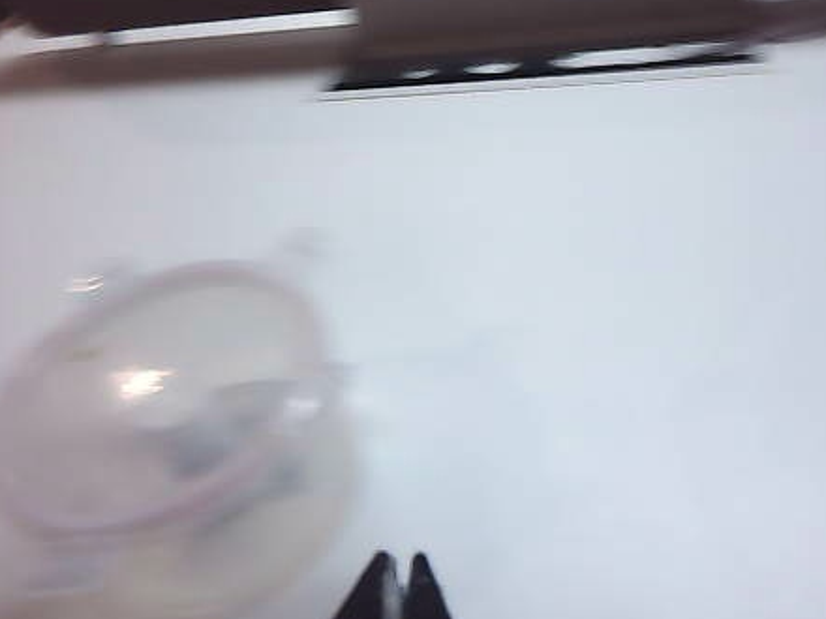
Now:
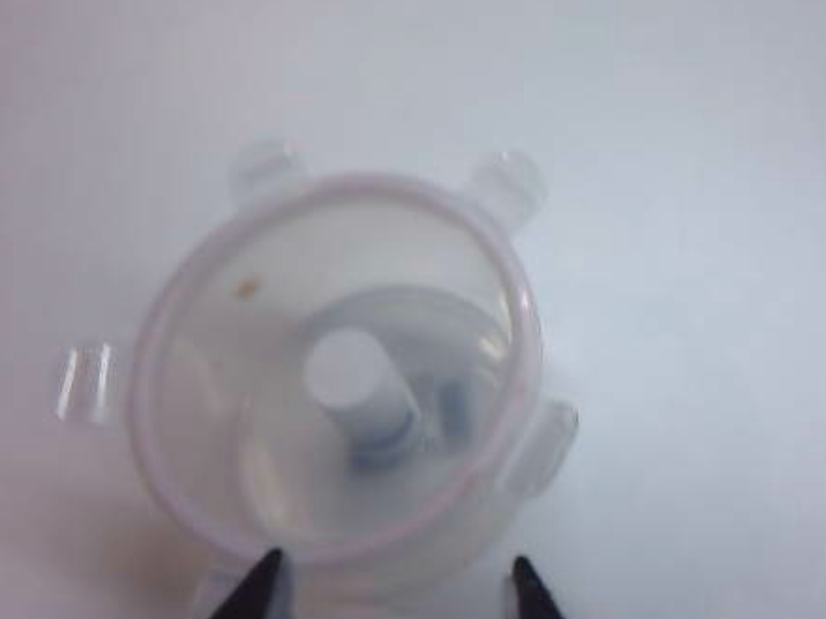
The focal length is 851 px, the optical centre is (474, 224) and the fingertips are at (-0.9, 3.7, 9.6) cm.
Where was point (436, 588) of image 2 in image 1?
[269, 597]
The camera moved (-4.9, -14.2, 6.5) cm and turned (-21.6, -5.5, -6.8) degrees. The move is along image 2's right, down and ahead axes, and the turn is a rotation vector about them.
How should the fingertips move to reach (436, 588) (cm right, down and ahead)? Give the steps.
Match in image 1: (269, 597)
Lens distortion: small
Corrected for the turn = (269, 597) rotated by (21.6, 5.5, 6.8) degrees = (347, 233)
Shift in y = 233 - 588 = -355 px
Pixels from centre = 233 - 224 = 9 px
Depth = (focal length · move down - pixels from centre · move ahead) / shift = (851 · (-14.2) - 9 · 6.5) / (-355) = (-12084.2 - 58.5) / (-355) = -12142.7 / (-355) = 34.2 cm
Right of the camera = (x - centre x) · depth / focal length = (436 - 474) · 34.2 / 851 = -1.5 cm
Down from the camera = (y - centre y) · depth / focal length = (588 - 224) · 34.2 / 851 = 14.6 cm
Offset = (right, down, depth) - fingertips = (-1.5, 14.6, 34.2) - (-0.9, 3.7, 9.6) = (-0.6, 10.9, 24.6) cm
If I closed now, would that point be between the fingertips? no
